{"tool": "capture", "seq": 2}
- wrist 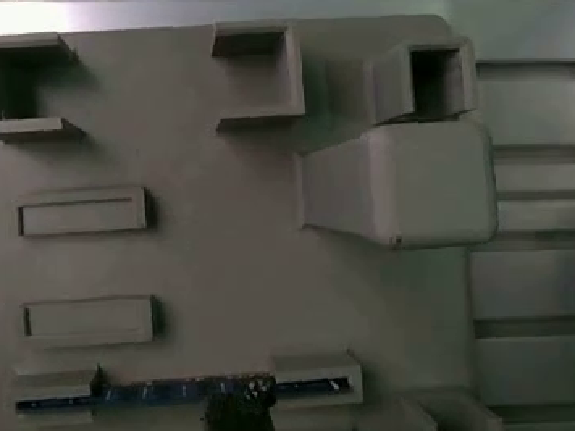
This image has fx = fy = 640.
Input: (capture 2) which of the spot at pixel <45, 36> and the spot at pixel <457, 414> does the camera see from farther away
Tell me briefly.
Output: The spot at pixel <457, 414> sits farther back.
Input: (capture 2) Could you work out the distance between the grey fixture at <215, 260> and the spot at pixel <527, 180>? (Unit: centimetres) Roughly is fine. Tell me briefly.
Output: I'd say 15 centimeters.
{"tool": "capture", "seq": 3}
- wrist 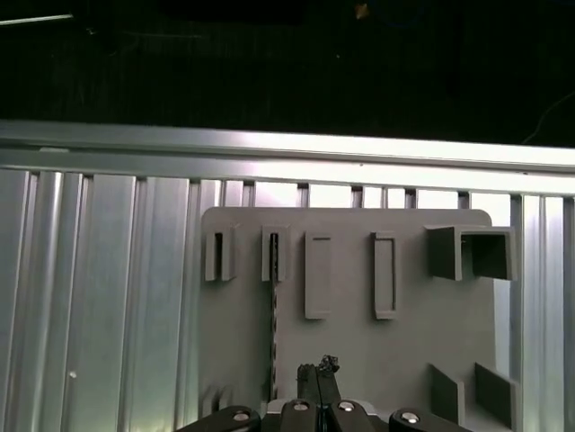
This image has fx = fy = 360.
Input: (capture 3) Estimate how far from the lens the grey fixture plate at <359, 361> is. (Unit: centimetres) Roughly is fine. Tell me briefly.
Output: Roughly 25 centimeters.
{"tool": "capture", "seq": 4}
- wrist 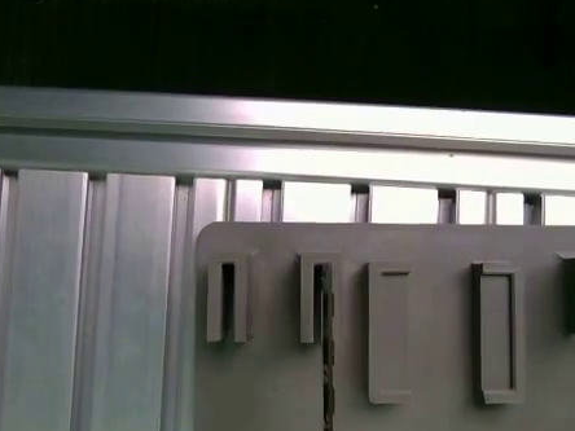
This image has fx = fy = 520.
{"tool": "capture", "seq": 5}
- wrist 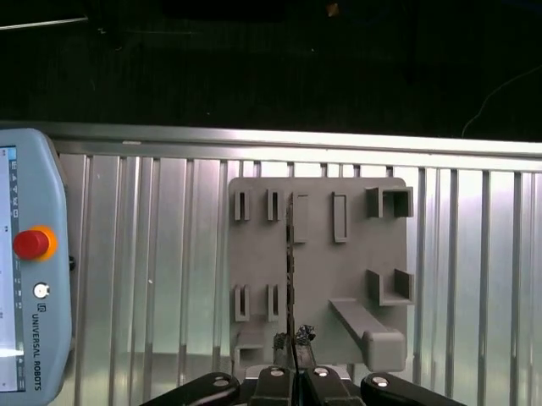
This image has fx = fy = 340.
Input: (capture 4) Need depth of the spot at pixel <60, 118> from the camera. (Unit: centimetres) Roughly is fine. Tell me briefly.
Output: The camera is 23 centimeters from the spot at pixel <60, 118>.
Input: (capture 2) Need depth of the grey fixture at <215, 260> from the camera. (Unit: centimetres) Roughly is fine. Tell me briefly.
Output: It's about 28 centimeters away.
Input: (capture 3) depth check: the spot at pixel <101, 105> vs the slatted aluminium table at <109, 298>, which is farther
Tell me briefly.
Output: The spot at pixel <101, 105> is further away.
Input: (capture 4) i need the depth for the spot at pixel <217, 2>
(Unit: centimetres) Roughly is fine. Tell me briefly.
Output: 109 centimeters, roughly.
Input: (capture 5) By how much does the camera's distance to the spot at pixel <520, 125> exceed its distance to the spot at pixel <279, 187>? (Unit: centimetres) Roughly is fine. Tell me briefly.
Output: The gap is 83 centimeters.
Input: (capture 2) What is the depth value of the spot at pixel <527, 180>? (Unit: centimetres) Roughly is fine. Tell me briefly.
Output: Estimated at 31 centimeters.
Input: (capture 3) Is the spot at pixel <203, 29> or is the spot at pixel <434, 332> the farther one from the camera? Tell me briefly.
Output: The spot at pixel <203, 29> is further.
